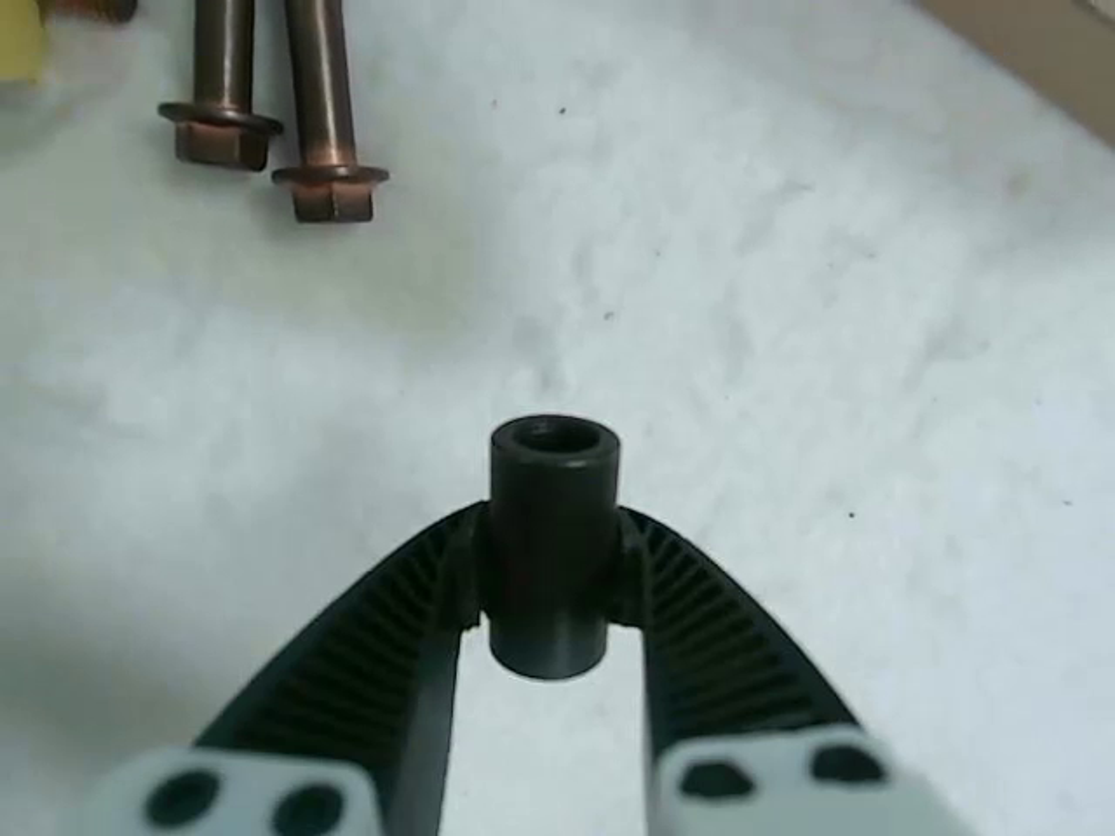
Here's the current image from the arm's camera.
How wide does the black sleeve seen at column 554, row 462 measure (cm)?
I'd say 2.0 centimeters.

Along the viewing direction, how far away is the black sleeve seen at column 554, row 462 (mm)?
Roughly 112 millimeters.

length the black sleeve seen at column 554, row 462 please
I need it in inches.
1.6 inches.

